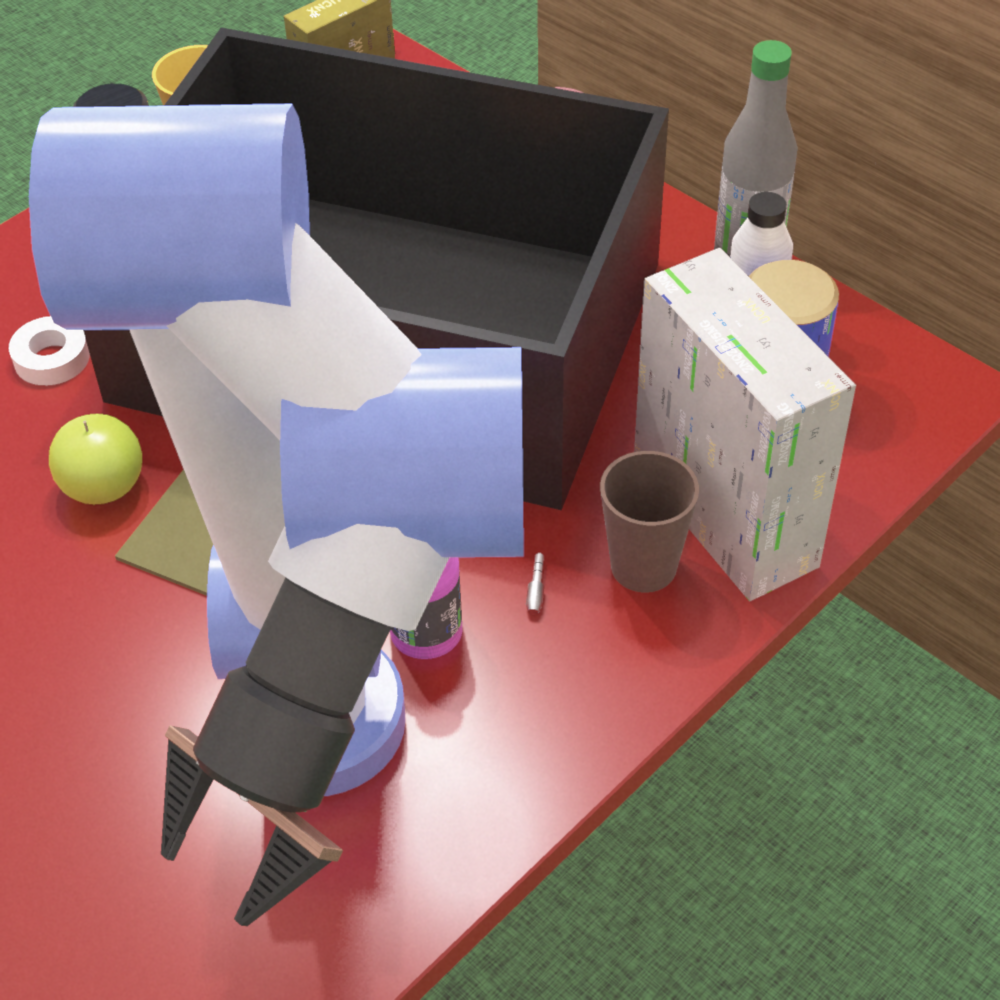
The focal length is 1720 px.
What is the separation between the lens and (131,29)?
3155mm

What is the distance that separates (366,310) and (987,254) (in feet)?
3.851

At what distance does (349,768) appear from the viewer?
3.842ft

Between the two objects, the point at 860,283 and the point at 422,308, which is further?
the point at 860,283

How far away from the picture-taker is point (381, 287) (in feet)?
4.991

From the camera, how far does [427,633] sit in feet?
4.073

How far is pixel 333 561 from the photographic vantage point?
74.0 cm

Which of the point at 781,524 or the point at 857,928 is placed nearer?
the point at 781,524

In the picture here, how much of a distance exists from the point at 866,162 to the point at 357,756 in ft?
3.141

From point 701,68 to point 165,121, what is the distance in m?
1.285

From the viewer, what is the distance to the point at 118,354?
1.386 meters

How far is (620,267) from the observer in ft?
4.465

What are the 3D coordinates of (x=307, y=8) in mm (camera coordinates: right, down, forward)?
(-169, -432, 1515)

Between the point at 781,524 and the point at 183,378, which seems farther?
the point at 781,524

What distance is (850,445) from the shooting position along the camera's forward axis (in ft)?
4.574

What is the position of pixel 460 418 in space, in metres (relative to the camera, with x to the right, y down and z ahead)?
(-0.017, -0.034, 0.728)

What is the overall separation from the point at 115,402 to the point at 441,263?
31.6 cm
